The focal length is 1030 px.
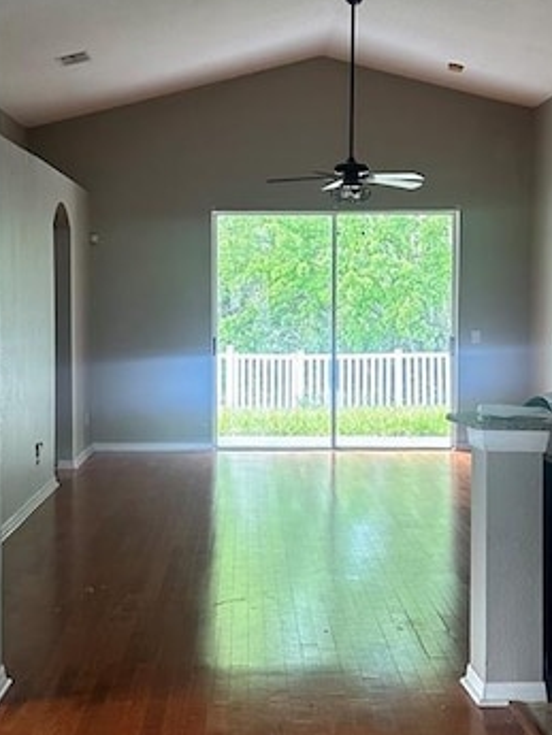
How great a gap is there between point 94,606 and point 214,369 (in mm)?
4967

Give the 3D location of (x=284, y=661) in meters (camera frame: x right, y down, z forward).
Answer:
(0.03, 1.14, 4.04)

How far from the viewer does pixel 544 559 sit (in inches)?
147

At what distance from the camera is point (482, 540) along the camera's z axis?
362cm

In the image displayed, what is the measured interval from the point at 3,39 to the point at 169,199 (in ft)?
11.6

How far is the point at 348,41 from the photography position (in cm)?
877

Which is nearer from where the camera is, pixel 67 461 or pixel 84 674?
pixel 84 674

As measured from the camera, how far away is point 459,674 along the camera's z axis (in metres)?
3.90

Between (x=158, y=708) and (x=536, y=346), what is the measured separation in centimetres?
662

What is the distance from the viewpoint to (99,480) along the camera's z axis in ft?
26.5

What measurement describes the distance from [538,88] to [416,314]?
229 centimetres

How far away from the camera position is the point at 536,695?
11.9 ft

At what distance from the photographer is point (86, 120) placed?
30.8 ft

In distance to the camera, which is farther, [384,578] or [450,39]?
[450,39]

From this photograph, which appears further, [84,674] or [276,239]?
[276,239]

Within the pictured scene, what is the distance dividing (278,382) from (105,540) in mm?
3840

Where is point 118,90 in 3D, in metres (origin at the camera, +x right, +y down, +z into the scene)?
(-1.33, -2.34, 8.59)

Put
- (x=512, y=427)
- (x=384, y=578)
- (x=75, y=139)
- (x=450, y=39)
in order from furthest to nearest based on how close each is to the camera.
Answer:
(x=75, y=139), (x=450, y=39), (x=384, y=578), (x=512, y=427)

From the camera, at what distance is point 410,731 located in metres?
3.40

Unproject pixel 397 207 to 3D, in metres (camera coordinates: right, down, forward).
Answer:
(1.14, -1.50, 9.60)

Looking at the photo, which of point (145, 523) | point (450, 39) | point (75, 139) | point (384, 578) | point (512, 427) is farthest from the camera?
point (75, 139)

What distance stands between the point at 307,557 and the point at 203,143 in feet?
16.4

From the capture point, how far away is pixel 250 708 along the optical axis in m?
3.59
